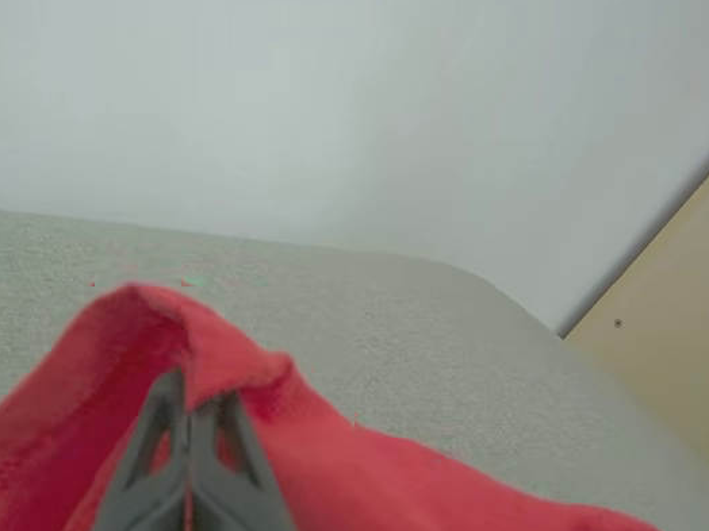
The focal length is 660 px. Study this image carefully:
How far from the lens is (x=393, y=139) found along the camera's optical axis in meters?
0.627

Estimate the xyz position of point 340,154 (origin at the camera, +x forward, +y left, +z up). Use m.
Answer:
(0.605, 0.015, 0.094)

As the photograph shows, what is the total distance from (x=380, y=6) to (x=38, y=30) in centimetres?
25.5

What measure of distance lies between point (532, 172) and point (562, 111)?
0.065 m

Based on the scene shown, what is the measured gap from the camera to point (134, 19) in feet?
1.425

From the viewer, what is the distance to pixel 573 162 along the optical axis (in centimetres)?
78.2

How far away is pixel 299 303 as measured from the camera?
16.15 inches

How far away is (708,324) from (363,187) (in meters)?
0.500

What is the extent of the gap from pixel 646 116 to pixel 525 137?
0.494 feet

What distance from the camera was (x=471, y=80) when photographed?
0.633m

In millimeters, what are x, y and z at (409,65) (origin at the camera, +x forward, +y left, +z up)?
(589, -39, 159)

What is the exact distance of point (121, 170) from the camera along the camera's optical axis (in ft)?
1.599

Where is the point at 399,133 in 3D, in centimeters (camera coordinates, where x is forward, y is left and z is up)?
(62.8, -3.5, 11.4)

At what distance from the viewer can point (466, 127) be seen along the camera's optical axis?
2.183 ft

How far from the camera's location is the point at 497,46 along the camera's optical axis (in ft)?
2.046

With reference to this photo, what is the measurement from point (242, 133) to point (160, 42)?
0.103m

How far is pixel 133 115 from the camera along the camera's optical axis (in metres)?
0.470
